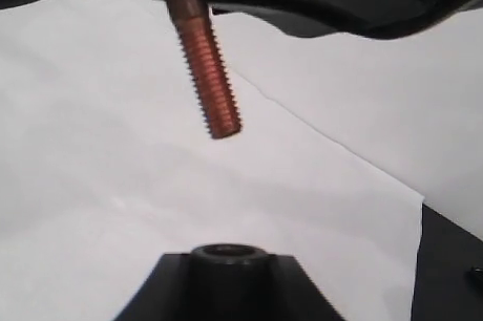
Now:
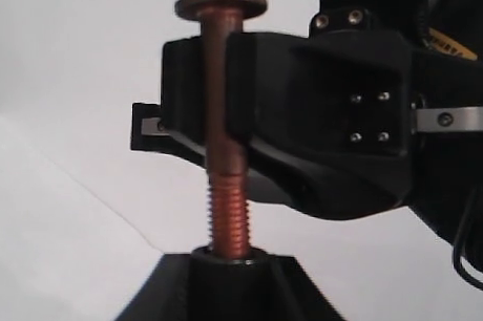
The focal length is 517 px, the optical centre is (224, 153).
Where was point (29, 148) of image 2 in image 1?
[137, 10]
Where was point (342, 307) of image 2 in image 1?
[477, 145]
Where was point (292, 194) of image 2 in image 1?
moved
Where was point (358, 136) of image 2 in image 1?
moved
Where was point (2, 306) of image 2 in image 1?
[133, 155]
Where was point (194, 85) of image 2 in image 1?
moved
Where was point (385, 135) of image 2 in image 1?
moved
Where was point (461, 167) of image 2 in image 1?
moved
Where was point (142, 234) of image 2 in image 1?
[255, 87]
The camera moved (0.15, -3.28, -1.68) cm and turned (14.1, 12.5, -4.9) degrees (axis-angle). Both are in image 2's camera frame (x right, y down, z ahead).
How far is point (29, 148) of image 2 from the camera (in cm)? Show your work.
In image 1: (137, 10)
Lens distortion: small
Without the rotation = (137, 10) rotated by (-14.1, -12.5, 4.9) degrees = (28, 125)
Disparity in y = 125 - 148 = -23 px
Pixels from centre = 125 - 153 = -28 px
Depth = (focal length * move down - pixels from centre * move ahead) / disparity = (517 * (-3.28) - (-28) * (-1.68)) / (-23) = (-1695.76 - 47.04) / (-23) = -1742.8 / (-23) = 75.8 cm
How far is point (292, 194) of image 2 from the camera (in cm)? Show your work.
In image 1: it moved, so can't triangulate
Depth ~ 16.3 cm
